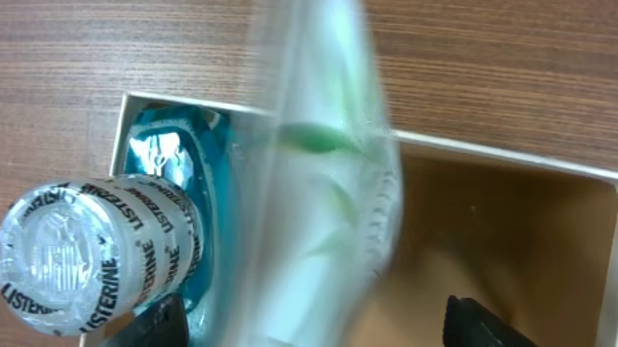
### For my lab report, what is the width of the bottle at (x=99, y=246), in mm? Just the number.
29

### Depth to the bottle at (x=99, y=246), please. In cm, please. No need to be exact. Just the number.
8

